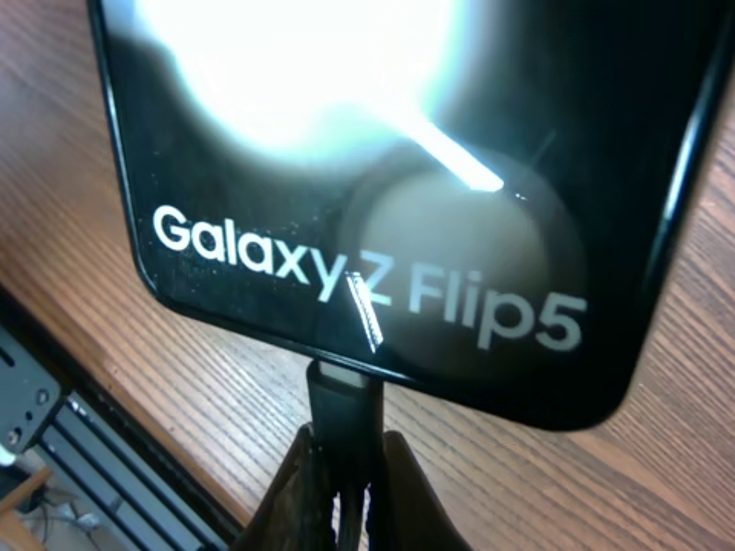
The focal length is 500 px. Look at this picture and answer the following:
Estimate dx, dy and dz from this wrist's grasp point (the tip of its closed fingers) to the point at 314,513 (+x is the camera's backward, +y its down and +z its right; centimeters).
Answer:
(3.1, -0.4, -0.7)

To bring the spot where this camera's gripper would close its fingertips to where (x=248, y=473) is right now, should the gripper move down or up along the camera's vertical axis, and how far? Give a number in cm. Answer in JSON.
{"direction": "down", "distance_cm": 9.2}

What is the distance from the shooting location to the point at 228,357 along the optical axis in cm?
30.7

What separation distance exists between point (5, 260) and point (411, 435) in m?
0.298

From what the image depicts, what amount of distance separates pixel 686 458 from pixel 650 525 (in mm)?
42

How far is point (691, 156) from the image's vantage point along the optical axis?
4.2 cm

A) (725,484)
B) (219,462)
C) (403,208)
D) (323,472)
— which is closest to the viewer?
(403,208)

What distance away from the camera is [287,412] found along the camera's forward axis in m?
0.302

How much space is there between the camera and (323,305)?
2.44 inches

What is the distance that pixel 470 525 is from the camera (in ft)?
0.929

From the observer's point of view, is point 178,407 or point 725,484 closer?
point 725,484

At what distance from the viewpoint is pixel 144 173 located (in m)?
0.064

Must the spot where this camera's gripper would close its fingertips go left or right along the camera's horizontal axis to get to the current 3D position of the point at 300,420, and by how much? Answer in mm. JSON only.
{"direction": "left", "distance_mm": 40}

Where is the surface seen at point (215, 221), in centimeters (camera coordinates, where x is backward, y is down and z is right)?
(-6.3, -0.7, -1.9)

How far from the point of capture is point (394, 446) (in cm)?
8.3

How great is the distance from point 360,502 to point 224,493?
279 mm

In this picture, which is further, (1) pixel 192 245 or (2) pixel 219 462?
(2) pixel 219 462

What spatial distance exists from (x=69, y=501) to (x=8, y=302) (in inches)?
61.23

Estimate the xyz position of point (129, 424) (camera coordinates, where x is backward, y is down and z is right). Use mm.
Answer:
(-327, 99, -157)

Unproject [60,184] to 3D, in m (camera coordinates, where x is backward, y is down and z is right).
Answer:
(-0.320, -0.059, -0.199)

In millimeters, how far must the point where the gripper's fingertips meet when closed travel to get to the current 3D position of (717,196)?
224

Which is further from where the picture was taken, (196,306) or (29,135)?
(29,135)

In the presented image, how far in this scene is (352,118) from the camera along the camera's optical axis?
0.051 meters

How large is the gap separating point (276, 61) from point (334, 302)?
2.8cm

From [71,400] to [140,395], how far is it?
0.043 m

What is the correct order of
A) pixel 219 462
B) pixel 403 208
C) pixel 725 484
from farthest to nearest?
pixel 219 462 → pixel 725 484 → pixel 403 208

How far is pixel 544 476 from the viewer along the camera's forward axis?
0.269 meters
